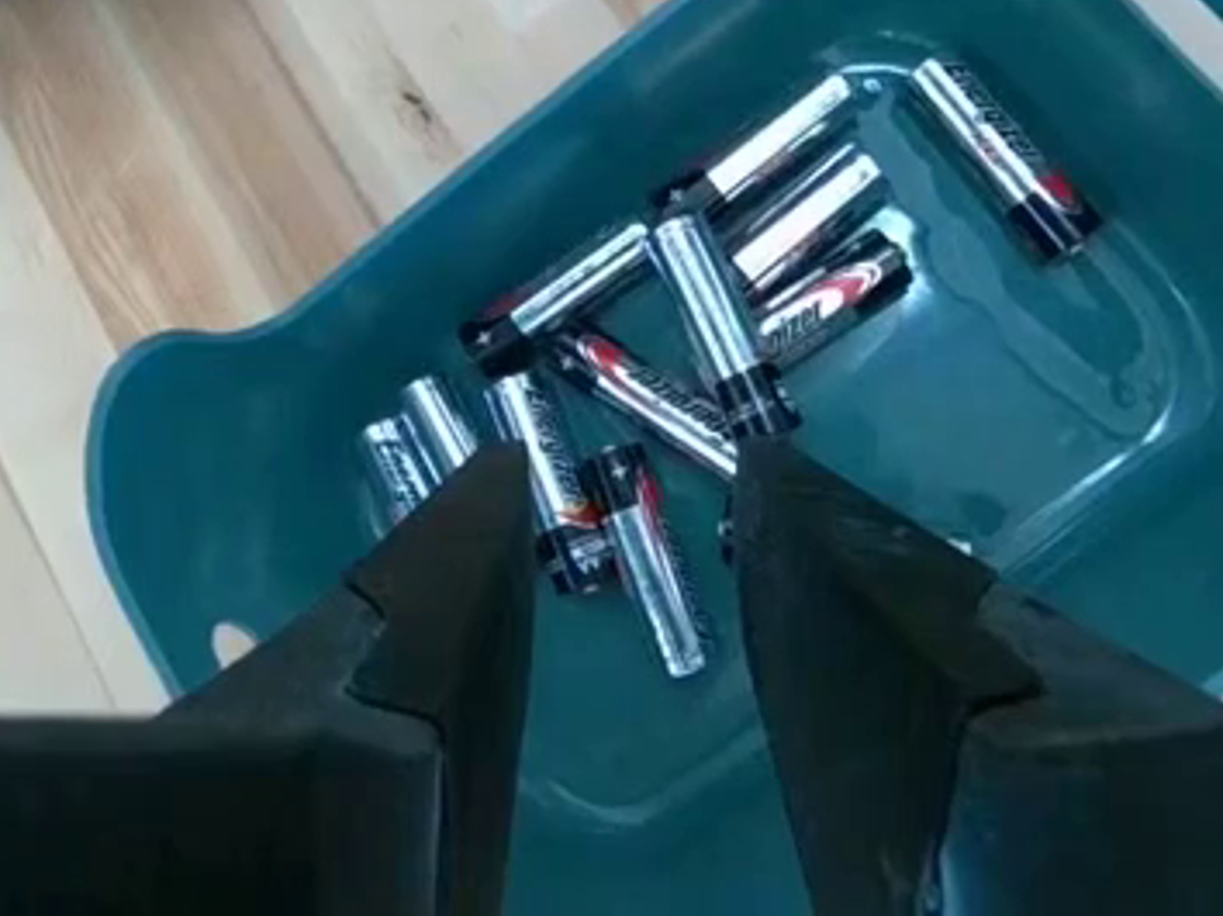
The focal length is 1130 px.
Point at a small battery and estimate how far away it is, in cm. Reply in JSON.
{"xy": [1051, 219], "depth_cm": 22.5}
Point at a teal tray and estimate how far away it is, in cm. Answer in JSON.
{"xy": [1214, 413], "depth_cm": 21.8}
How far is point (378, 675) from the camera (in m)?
0.062
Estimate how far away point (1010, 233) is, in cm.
23.5
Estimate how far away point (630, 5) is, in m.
0.270
